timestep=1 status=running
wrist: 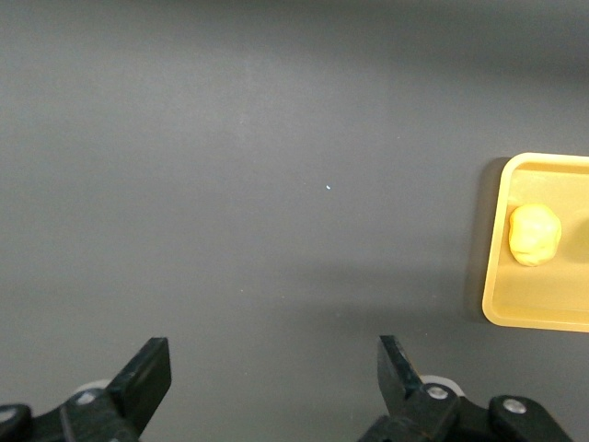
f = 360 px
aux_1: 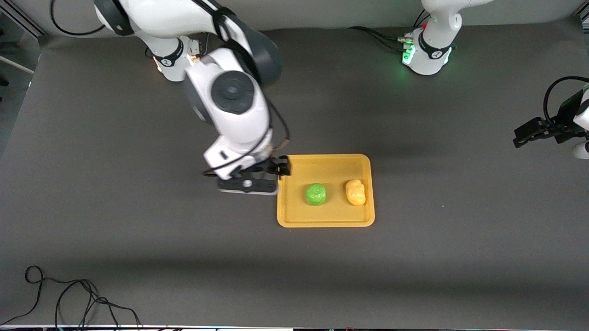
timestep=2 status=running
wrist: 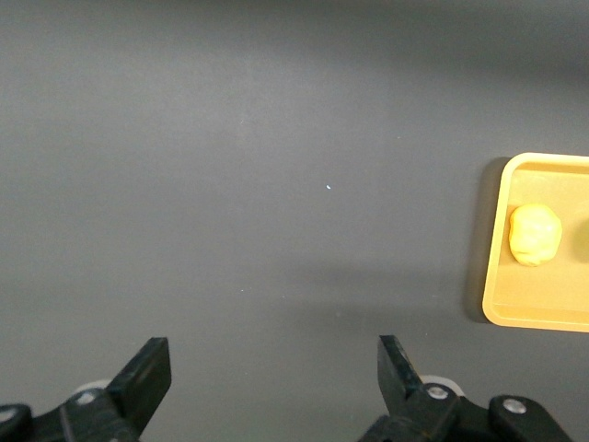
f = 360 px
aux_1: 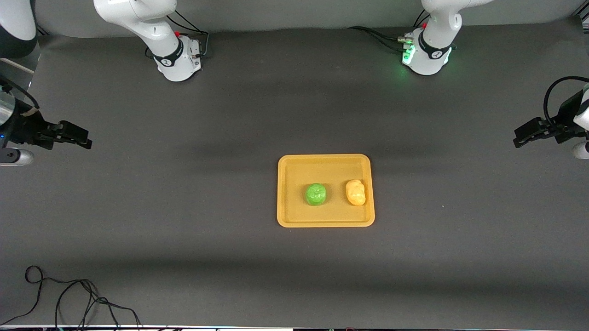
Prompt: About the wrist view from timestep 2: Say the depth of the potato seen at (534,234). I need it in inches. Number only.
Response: 19.7

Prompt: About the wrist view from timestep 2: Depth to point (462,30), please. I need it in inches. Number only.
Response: 20.0

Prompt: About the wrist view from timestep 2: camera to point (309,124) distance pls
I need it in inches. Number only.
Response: 21.0

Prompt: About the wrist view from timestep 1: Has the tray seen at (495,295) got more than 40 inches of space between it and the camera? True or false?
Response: False.

